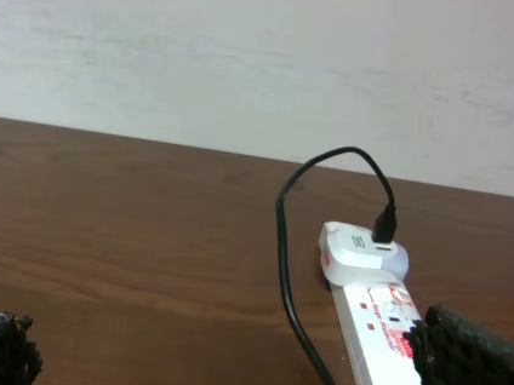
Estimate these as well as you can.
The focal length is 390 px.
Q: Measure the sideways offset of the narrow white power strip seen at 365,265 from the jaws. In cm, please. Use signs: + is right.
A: +13
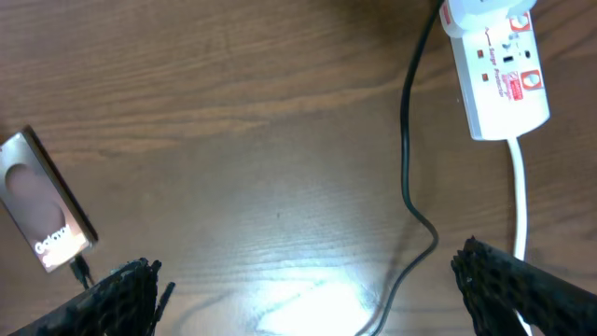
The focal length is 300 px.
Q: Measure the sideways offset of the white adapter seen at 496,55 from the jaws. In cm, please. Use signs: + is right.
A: +18
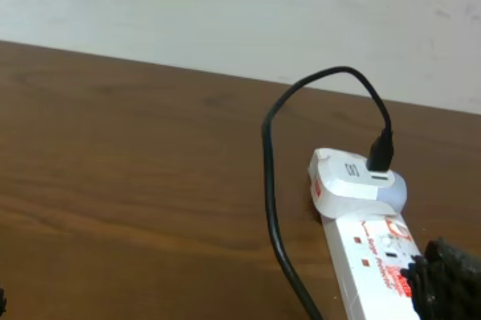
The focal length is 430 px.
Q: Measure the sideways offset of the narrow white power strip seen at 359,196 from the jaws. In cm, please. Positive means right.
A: +13
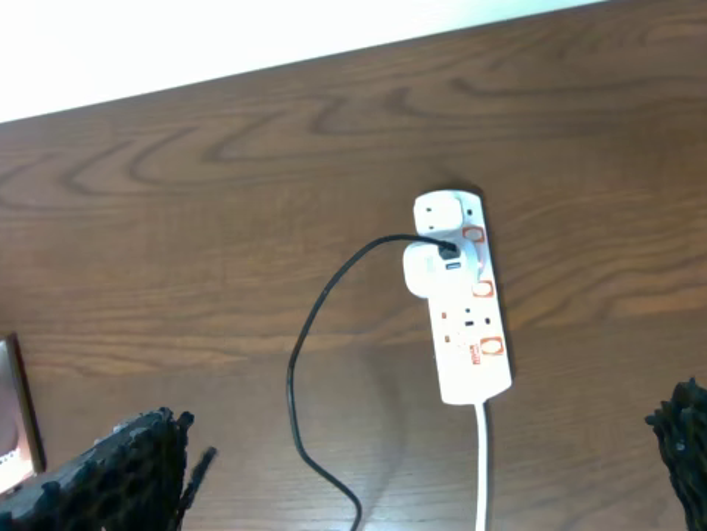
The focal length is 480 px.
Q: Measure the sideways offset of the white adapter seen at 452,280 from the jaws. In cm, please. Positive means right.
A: +4
